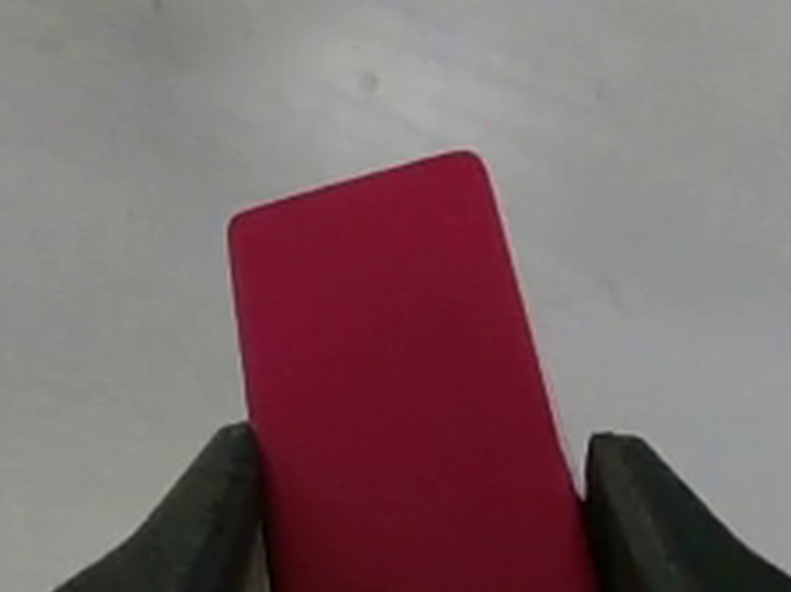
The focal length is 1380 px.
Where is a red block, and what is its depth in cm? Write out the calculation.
Location: (421, 537)
Opposite edges: (268, 475), (546, 402)
Size in the image = √((546 - 268)² + (475 - 402)²) = 287 px
Real size ≈ 2.7 cm
Distance = focal length × real size / size in the image = 1380 × 2.7 / 287 = 13.0 cm
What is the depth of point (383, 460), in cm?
12.9
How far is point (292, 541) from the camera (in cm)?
12.7
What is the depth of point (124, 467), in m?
0.233
